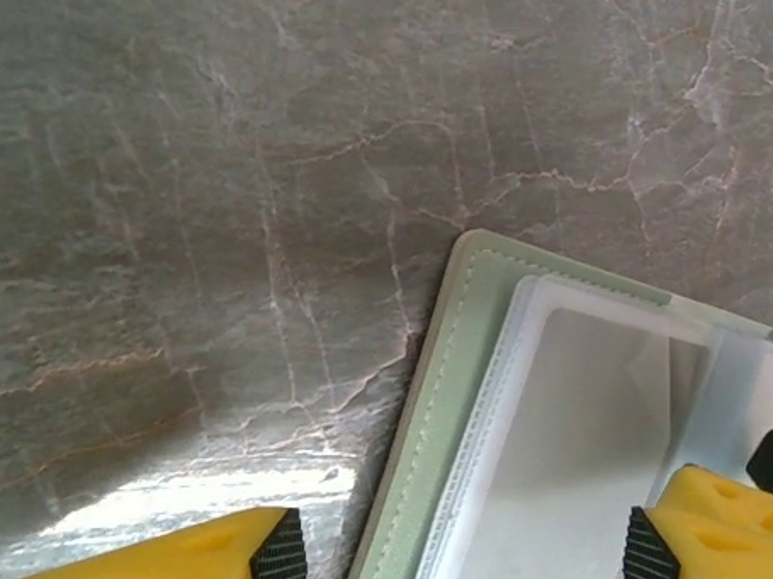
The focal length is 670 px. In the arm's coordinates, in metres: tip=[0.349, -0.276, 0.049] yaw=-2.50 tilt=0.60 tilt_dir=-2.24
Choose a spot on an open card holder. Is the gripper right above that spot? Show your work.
Open card holder: pixel (598, 460)
Going straight down, the gripper lands at: (360, 438)
Error right in the picture: about 0.054 m
Error up in the picture: about -0.020 m
Picture right, in the arm's axes = (cos(yaw), sin(yaw)) = (cos(-2.50), sin(-2.50)) = (-0.801, -0.598)
Picture up, in the arm's axes = (-sin(yaw), cos(yaw)) = (0.598, -0.801)
Move = error right * picture right + error up * picture up = 0.054 * (-0.801, -0.598) + (-0.020) * (0.598, -0.801) = (-0.055, -0.016) m
New position = tip + move = (0.349, -0.276) + (-0.055, -0.016) = (0.294, -0.292) m
Distance to move = sqrt((-0.055)^2 + (-0.016)^2) = 0.057 m
Lined up (within 0.02 m)? 0.057 >= 0.02, so no
